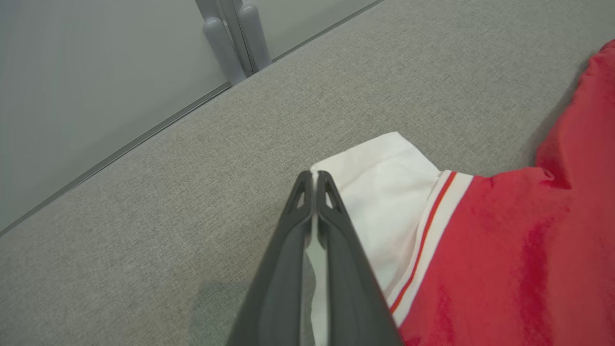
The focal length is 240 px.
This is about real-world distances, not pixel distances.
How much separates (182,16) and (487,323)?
53.1 centimetres

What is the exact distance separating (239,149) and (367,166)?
106 millimetres

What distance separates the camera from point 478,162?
0.614 feet

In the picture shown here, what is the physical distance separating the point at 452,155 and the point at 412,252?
0.088 meters

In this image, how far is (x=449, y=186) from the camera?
0.551ft

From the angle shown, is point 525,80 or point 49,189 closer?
point 525,80

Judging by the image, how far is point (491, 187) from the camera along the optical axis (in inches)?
6.47

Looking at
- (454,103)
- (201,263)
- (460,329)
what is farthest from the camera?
(454,103)

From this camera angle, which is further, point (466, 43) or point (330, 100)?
point (466, 43)

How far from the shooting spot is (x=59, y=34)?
29.7 centimetres

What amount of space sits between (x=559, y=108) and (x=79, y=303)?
1.391 feet

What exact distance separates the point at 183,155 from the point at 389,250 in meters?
0.179

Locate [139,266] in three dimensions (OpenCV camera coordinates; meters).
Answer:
(-0.119, 0.072, 0.163)

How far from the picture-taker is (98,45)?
0.338 metres

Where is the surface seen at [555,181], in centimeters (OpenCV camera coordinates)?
(17.9, 1.2, 16.2)

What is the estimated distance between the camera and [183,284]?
0.517 feet

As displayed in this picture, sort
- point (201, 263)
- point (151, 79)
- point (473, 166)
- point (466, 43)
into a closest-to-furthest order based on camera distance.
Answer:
1. point (201, 263)
2. point (473, 166)
3. point (466, 43)
4. point (151, 79)

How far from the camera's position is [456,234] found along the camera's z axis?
158 millimetres

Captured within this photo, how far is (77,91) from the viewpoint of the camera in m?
0.366

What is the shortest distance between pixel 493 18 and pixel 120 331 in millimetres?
443

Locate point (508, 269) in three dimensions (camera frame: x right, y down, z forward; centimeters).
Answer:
(13.0, 6.7, 14.6)

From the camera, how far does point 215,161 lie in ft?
0.638

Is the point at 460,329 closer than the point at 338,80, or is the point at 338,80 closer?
the point at 460,329
